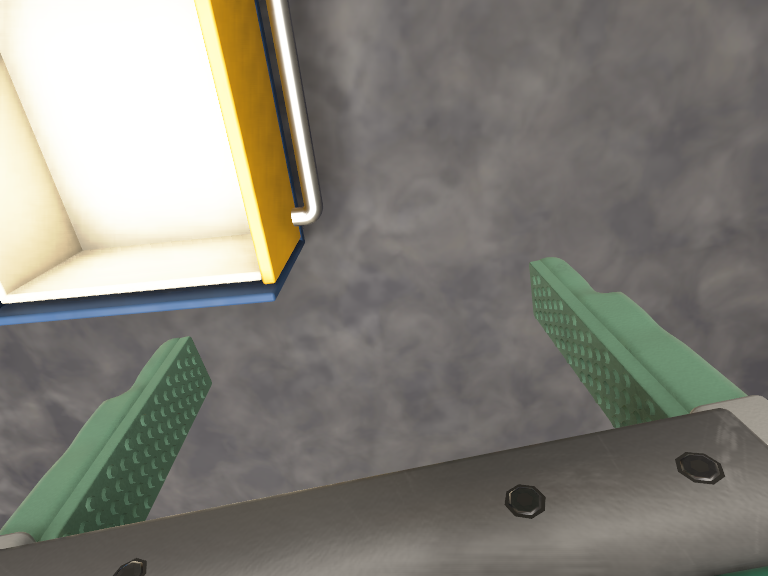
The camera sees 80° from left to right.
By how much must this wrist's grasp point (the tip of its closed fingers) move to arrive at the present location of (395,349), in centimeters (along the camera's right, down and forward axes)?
(1.7, 4.1, 24.6)

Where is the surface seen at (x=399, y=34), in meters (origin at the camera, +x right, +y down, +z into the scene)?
(0.010, -0.162, 0.295)

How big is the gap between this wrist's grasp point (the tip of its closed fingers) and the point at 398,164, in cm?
20.5

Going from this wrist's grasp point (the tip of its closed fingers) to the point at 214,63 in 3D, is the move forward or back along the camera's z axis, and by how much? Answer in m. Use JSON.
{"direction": "forward", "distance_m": 0.071}

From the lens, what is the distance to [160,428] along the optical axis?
0.122 meters

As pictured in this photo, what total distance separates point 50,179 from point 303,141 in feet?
0.654

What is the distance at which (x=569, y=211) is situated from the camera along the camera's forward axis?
0.342 metres

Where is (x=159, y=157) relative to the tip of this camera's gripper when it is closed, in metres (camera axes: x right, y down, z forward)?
(-0.150, -0.103, 0.170)

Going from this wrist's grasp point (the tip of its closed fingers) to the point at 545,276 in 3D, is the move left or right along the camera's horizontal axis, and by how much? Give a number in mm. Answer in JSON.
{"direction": "right", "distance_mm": 54}

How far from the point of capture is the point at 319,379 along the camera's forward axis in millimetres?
414

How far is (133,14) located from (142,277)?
163 mm

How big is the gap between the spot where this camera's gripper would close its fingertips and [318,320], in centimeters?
24.1

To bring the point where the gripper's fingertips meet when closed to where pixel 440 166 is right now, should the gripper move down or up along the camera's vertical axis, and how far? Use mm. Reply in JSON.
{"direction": "up", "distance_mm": 99}

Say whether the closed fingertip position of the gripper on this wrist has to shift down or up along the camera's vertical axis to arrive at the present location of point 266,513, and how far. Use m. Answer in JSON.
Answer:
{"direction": "down", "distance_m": 0.018}

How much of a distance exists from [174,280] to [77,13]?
6.98 inches

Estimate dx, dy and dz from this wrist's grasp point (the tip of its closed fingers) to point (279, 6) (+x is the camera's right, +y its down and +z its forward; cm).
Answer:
(-4.8, -15.9, 8.8)

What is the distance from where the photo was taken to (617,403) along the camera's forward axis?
99mm

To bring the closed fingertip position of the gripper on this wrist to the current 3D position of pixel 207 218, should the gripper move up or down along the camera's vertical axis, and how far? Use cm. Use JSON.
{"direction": "up", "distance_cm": 6.4}

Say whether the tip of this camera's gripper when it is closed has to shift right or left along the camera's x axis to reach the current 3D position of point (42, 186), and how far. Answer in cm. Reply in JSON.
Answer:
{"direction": "left", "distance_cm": 23.1}

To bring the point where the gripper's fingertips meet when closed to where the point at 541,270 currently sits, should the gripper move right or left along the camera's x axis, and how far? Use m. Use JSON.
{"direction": "right", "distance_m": 0.054}
